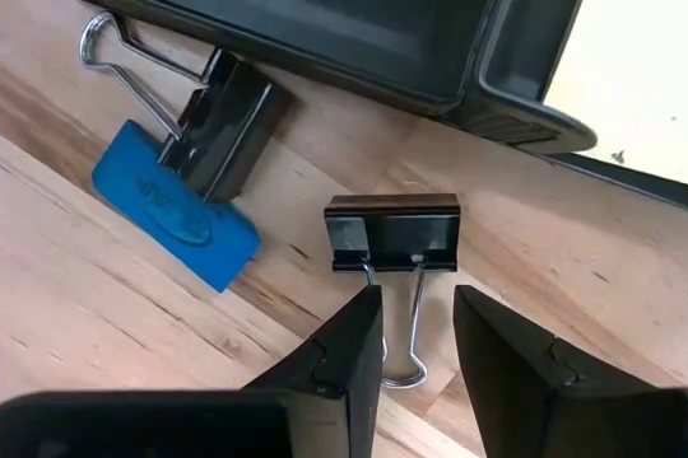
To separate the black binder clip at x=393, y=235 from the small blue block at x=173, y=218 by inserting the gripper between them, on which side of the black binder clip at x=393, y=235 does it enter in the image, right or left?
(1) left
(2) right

(1) left

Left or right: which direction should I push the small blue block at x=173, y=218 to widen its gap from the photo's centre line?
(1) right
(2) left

(2) left

